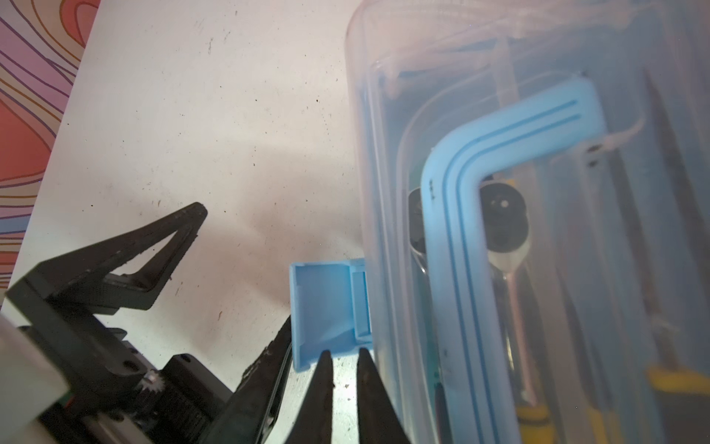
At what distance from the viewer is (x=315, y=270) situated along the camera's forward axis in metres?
0.133

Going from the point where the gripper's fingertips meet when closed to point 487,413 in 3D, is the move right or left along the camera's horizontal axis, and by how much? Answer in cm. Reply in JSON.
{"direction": "right", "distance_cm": 4.5}

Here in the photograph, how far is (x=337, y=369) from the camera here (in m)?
0.213

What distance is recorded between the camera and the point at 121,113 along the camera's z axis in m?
0.371

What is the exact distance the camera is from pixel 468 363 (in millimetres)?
77

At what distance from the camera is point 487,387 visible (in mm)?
75

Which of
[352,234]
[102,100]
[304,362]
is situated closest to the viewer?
[304,362]

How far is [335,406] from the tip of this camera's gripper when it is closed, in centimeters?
15.0

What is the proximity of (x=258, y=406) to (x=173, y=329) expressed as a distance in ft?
0.777

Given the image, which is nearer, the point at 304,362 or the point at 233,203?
the point at 304,362

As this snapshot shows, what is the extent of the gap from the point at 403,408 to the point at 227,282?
0.218 meters

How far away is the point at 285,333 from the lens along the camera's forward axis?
0.417ft

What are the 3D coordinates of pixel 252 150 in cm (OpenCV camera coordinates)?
(-9.8, -7.3, 27.4)

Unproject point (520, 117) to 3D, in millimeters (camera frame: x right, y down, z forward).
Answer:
(57, -30, 78)

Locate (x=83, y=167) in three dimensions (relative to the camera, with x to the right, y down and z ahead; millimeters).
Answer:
(-405, -79, 389)

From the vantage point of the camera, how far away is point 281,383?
5.70 inches

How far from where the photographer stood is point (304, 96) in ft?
0.851

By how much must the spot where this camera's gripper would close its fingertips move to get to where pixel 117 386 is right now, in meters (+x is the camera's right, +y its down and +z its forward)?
(-0.094, 0.015, 0.011)

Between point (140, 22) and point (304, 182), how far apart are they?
0.401 meters

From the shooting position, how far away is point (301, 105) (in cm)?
25.9

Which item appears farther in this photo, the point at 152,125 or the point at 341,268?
the point at 152,125

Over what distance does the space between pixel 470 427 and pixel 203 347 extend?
27.3cm

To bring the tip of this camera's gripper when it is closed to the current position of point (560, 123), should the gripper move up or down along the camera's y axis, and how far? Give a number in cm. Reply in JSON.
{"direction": "up", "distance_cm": 7.8}

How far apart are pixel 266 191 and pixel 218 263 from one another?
9.1 cm

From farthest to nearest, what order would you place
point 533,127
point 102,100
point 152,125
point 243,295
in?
point 102,100 > point 152,125 > point 243,295 > point 533,127

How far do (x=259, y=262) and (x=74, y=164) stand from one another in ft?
1.297

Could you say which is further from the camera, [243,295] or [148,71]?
[148,71]
